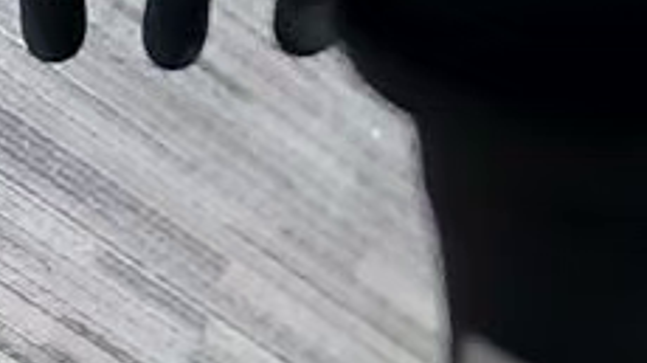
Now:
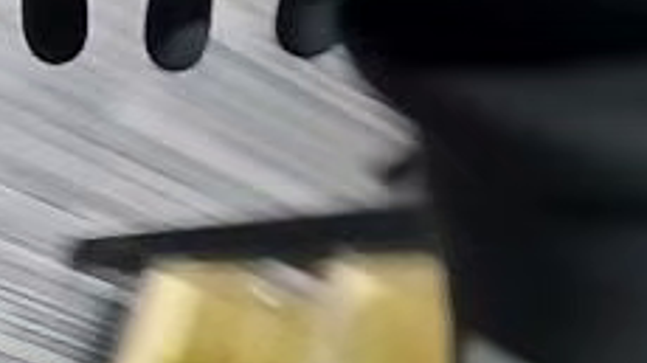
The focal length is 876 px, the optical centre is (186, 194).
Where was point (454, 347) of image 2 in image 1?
on the gripper
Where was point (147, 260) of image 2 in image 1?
out of view
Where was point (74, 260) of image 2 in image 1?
out of view
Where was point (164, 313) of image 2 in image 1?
out of view
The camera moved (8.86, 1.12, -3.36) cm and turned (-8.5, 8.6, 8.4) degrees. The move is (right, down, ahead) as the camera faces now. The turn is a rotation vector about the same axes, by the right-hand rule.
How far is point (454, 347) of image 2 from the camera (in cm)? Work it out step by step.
Same point in image 1: it moves with the camera, so can't triangulate
Depth ~ 7.2 cm
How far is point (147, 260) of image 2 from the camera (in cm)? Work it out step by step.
Same point in image 1: out of view, so can't triangulate
Depth ~ 58.3 cm
